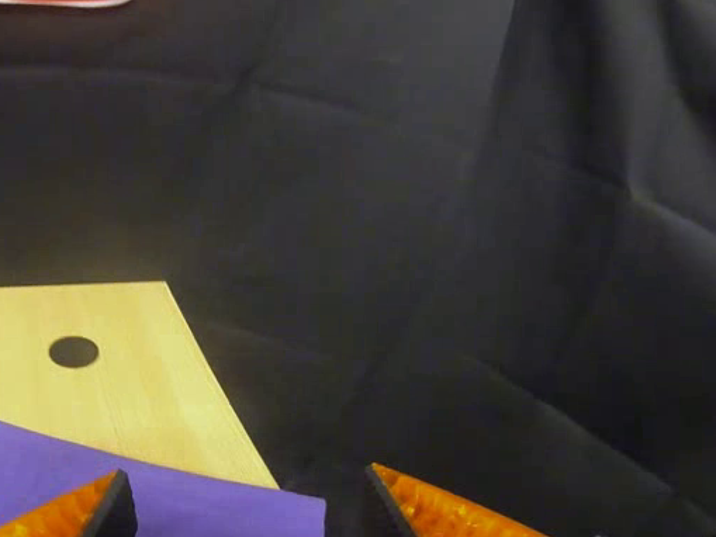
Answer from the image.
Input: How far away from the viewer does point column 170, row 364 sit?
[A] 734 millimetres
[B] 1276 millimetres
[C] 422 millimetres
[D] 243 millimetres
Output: [C] 422 millimetres
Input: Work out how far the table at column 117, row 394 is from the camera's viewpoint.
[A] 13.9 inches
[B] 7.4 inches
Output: [A] 13.9 inches
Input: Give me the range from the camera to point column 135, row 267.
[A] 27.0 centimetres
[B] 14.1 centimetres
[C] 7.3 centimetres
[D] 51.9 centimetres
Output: [D] 51.9 centimetres
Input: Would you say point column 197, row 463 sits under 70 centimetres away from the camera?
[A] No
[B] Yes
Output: [B] Yes
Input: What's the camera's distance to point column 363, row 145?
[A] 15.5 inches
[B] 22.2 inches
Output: [B] 22.2 inches
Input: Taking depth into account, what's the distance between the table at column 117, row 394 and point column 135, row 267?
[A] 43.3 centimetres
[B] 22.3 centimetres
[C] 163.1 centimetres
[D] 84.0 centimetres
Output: [B] 22.3 centimetres
